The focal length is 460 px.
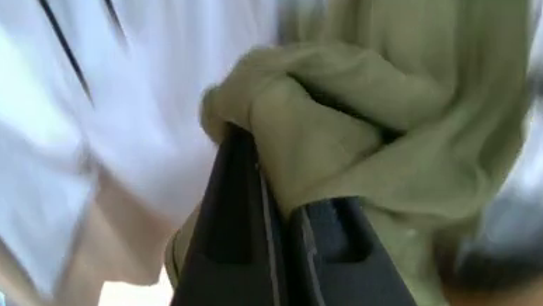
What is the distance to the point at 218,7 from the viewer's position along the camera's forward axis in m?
0.393

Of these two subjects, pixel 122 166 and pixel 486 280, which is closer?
pixel 122 166

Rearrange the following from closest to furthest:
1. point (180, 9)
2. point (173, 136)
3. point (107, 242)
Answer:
1. point (180, 9)
2. point (173, 136)
3. point (107, 242)

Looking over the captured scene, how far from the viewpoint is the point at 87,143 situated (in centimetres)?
49.0

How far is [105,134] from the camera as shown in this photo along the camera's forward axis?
0.484 meters

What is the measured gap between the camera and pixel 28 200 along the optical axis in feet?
1.993

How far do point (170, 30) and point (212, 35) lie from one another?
1.56 inches

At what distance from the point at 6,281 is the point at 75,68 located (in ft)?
1.402

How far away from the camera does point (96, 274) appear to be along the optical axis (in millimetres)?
859

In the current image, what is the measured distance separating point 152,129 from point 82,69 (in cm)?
10.5

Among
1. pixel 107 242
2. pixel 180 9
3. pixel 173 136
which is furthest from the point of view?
pixel 107 242

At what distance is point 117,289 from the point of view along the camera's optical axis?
36.48 inches

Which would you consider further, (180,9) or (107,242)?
(107,242)

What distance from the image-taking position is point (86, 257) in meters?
0.807

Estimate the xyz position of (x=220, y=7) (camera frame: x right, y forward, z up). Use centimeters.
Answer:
(-4.5, 39.2, 12.7)

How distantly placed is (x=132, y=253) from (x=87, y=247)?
0.096m

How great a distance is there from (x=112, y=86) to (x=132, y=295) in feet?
2.112

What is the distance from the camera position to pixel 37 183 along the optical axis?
1.984ft

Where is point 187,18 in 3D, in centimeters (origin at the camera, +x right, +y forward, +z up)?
(-7.7, 40.3, 12.1)

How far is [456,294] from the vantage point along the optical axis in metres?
0.946

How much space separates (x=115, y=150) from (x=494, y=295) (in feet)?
2.629

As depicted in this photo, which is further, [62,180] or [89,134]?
[62,180]

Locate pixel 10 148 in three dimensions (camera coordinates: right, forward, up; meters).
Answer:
(-0.331, 0.549, 0.006)
